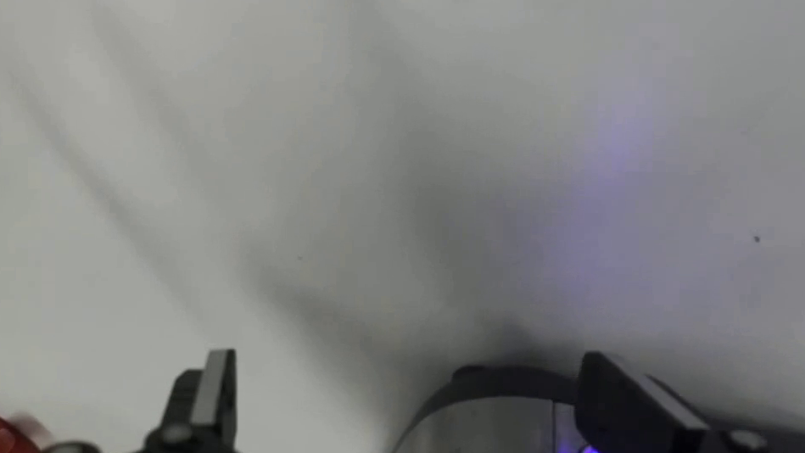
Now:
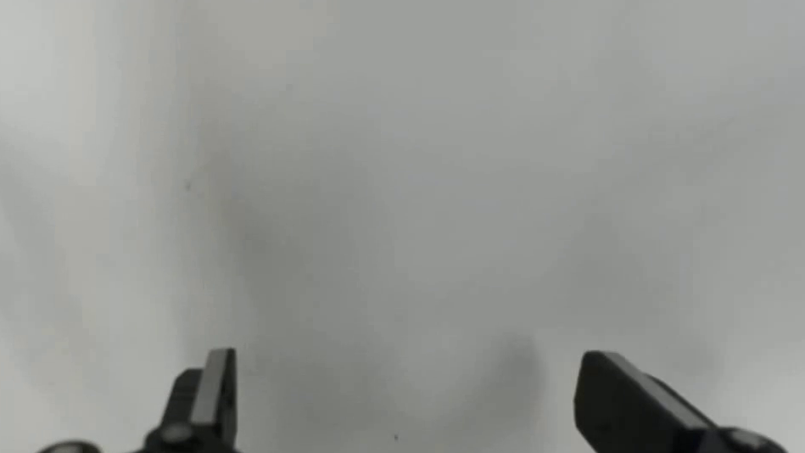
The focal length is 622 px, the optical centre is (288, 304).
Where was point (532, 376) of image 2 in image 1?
out of view
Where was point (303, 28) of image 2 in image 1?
out of view
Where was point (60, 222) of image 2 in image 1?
[285, 67]
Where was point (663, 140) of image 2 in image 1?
out of view
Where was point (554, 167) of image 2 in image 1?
out of view
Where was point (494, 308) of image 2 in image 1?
out of view
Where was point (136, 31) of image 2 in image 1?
out of view
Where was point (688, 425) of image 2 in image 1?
on the gripper
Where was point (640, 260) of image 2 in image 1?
out of view
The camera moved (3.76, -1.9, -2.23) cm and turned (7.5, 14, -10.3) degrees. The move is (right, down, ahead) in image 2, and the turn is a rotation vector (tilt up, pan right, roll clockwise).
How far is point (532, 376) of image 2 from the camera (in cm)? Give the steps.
Match in image 1: out of view, so can't triangulate
Estimated depth ≈ 18.4 cm
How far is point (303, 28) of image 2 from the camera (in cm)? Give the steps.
Match in image 1: out of view, so can't triangulate
Estimated depth ≈ 15.2 cm
